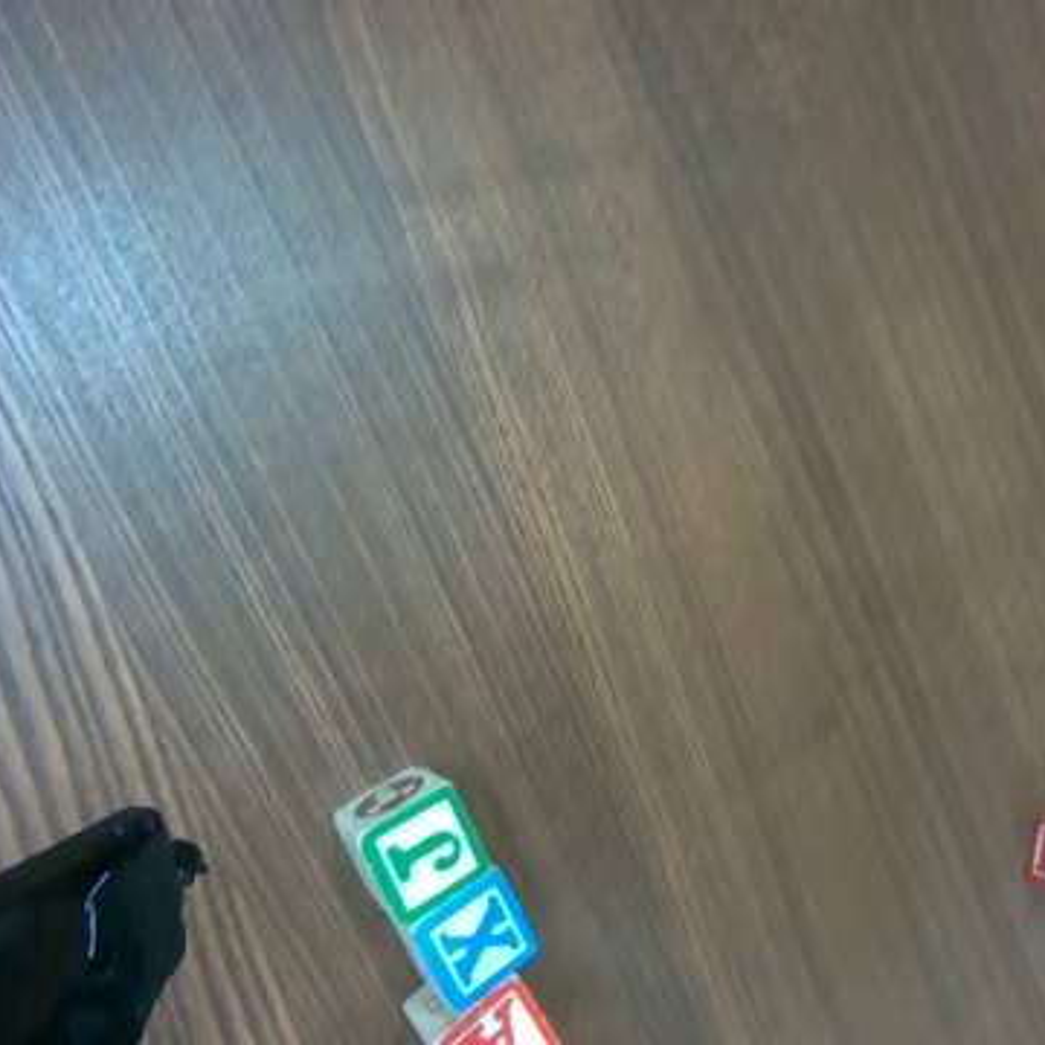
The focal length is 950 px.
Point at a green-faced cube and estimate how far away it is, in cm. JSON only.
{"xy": [402, 825], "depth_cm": 25.7}
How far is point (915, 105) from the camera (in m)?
0.42
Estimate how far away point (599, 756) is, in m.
0.32
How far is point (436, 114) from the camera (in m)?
0.31
